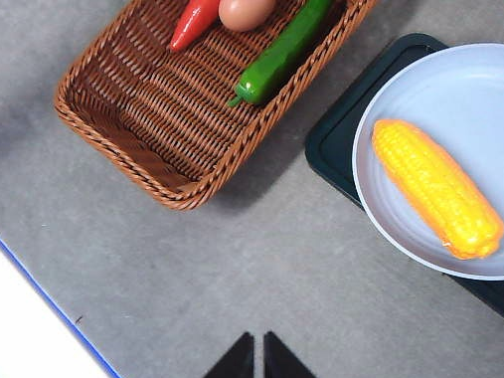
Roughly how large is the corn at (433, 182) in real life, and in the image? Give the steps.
Physical span ≈ 13.6 cm
Edge pixels: (382, 119), (490, 253)
Apparent span = √((490 − 382)² + (253 − 119)²) = 172 px
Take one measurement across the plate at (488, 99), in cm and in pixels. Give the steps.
Physical span ≈ 19.4 cm
Edge pixels: (459, 47), (459, 276)
Apparent span = 276 − 47 = 229 px
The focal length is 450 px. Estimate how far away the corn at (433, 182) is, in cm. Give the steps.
Depth = focal length × physical span ÷ apparent span = 450 × 13.6 ÷ 172 = 35.6 cm
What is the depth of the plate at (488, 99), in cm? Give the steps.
Depth = focal length × physical span ÷ apparent span = 450 × 19.4 ÷ 229 = 38.1 cm
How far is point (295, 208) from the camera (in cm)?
40.7
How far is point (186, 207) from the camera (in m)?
0.362
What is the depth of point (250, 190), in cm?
42.1
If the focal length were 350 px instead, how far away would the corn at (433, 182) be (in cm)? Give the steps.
Depth = focal length × physical span ÷ apparent span = 350 × 13.6 ÷ 172 = 27.7 cm
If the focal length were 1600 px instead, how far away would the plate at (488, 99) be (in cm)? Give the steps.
Depth = focal length × physical span ÷ apparent span = 1600 × 19.4 ÷ 229 = 135.5 cm
